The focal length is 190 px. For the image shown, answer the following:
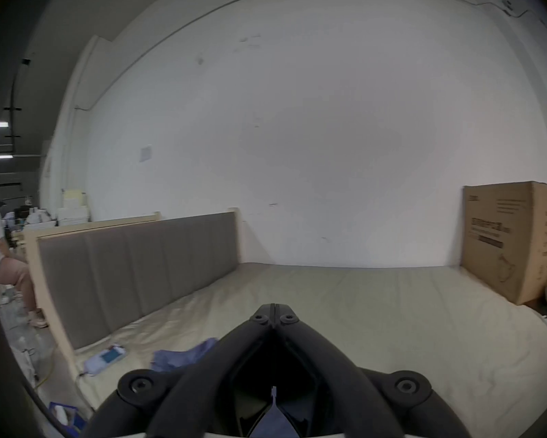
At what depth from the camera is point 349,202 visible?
1091 millimetres

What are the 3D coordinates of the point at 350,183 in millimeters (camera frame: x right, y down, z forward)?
(454, -209, 1080)

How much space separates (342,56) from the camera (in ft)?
3.211

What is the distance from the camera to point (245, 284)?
37.18 inches

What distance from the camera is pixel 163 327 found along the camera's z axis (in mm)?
529

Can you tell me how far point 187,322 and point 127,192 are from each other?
6.436ft

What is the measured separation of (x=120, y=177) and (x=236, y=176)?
168.9 cm

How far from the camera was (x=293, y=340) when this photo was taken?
7.1 centimetres

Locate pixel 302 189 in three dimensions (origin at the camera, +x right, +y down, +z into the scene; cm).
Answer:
(17.9, -18.4, 118.4)

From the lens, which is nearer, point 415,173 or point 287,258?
point 415,173

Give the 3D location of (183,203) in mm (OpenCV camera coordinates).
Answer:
(-751, -135, 1514)

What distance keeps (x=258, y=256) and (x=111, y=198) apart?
2.187 meters

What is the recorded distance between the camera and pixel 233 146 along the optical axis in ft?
4.327

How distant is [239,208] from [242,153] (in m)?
0.386

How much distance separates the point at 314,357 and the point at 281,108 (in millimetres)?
1369

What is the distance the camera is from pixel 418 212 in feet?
3.111

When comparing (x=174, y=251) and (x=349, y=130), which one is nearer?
(x=174, y=251)

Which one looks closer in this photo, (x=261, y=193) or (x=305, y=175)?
(x=305, y=175)

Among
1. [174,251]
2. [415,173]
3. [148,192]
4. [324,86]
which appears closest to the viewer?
[174,251]

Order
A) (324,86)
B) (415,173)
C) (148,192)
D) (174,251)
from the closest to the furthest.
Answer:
(174,251), (415,173), (324,86), (148,192)

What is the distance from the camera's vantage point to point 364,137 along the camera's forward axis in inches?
39.99

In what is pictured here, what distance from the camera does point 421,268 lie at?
0.905 metres

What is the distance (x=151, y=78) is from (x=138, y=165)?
110.3cm
